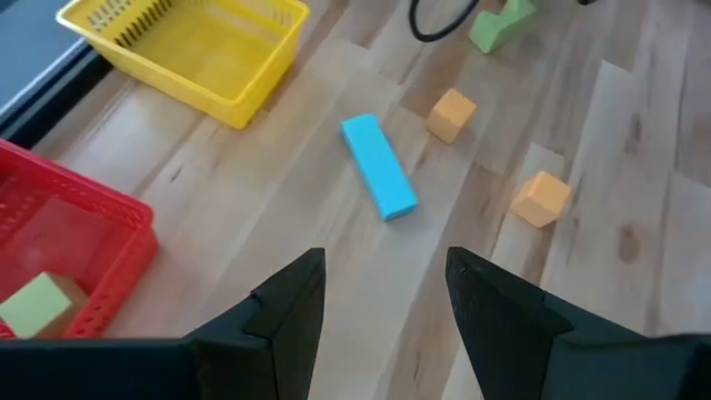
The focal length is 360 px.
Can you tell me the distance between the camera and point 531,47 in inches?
14.99

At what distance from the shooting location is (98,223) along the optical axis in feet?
0.866

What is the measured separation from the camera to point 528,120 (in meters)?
0.346

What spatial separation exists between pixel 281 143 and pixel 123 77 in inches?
5.98

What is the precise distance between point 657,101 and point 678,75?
5.3 centimetres

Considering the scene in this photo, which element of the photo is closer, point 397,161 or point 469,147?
point 397,161

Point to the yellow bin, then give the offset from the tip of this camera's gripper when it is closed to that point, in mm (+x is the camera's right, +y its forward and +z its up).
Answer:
[190, 50], offset (-163, 216, 158)

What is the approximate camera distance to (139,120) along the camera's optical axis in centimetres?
29.9

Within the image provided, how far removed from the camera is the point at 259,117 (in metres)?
0.313

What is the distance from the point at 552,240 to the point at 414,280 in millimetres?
127

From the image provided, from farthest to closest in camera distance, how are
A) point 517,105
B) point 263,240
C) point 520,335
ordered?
point 517,105, point 263,240, point 520,335

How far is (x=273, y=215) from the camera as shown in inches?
11.18

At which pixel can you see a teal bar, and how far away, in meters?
[379, 167], 0.294 meters

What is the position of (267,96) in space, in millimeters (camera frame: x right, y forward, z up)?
(-81, 321, 96)

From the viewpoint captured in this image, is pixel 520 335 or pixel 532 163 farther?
pixel 532 163

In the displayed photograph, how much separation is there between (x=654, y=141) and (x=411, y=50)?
0.259m

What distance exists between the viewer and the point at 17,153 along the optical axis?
0.726 ft

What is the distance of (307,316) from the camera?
0.260 feet

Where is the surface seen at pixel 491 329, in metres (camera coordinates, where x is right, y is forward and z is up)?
(0.029, 0.078, -0.027)
